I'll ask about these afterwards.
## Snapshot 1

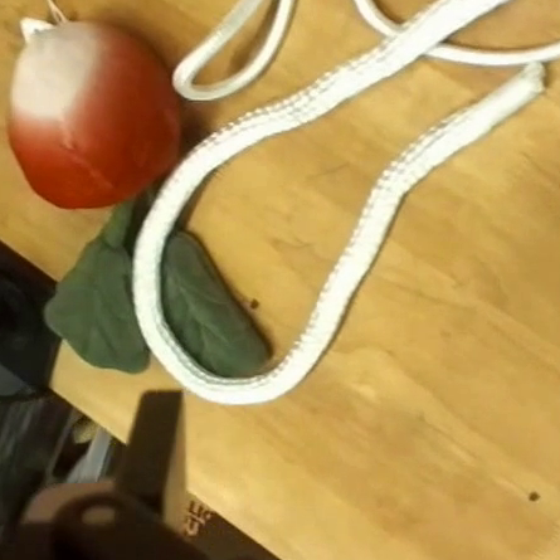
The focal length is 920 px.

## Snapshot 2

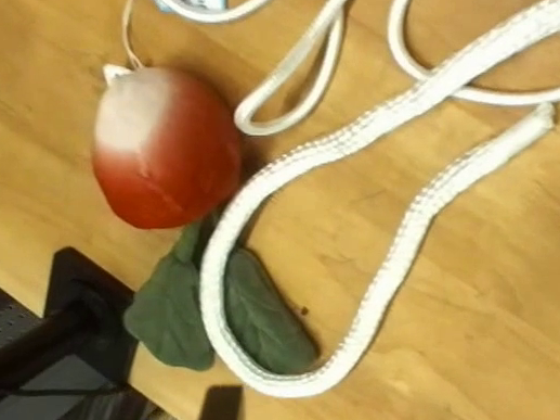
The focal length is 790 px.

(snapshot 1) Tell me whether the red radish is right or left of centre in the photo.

left

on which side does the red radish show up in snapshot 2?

left

